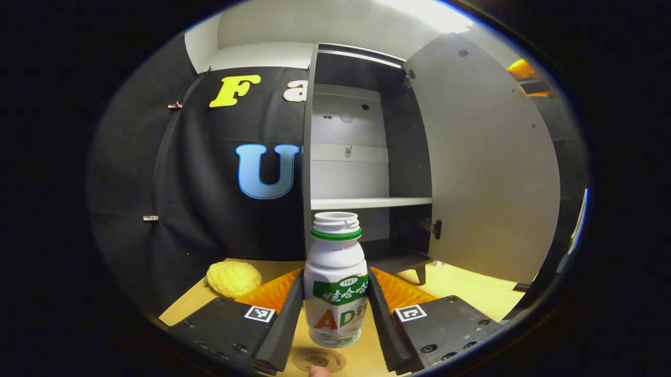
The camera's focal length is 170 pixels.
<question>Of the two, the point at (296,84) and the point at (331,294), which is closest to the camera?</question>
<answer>point at (331,294)</answer>
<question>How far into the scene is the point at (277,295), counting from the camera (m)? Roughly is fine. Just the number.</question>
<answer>0.10</answer>
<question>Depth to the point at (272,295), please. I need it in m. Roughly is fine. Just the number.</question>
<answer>0.10</answer>
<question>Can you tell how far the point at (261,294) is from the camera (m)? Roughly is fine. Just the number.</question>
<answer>0.09</answer>
